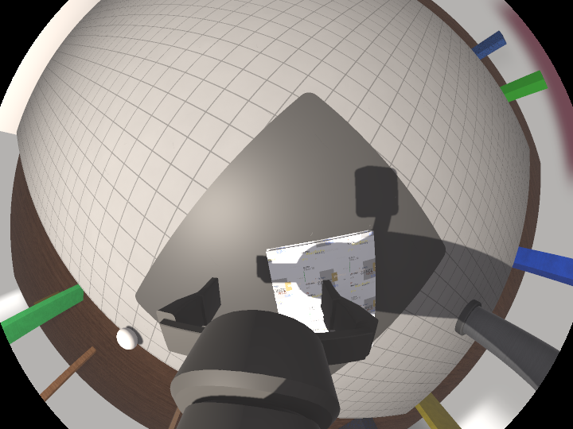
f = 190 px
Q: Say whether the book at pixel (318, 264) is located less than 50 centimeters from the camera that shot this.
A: yes
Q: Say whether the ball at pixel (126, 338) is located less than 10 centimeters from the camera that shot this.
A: no
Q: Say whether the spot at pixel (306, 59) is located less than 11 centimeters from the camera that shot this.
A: no
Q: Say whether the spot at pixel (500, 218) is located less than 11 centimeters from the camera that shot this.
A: no
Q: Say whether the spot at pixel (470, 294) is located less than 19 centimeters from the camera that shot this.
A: no
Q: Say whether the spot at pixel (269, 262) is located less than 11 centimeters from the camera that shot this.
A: no
